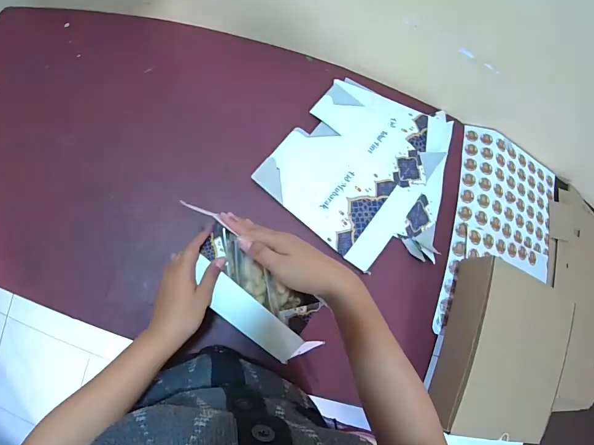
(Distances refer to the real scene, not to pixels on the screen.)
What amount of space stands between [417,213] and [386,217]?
74 millimetres

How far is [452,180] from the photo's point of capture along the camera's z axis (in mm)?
767

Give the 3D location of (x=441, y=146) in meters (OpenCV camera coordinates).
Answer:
(0.320, -0.167, 0.767)

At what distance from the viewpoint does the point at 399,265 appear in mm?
684

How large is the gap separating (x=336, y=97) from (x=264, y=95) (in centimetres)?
14.6

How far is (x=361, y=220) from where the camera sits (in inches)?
27.15

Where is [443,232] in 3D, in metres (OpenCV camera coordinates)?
(0.303, 0.015, 0.730)

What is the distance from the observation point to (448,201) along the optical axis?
751 mm

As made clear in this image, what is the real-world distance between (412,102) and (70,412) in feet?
2.73

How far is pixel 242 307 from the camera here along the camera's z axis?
47.2 centimetres

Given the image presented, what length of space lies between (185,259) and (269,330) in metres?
0.14

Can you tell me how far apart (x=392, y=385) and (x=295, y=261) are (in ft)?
0.57

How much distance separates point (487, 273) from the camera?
0.58m

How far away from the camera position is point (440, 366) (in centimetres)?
61.6

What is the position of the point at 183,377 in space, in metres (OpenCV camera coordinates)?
(-0.142, 0.202, 0.443)

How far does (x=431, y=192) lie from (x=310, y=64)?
35.9cm

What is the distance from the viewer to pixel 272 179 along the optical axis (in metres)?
0.68

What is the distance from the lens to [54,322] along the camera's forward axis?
3.814 feet
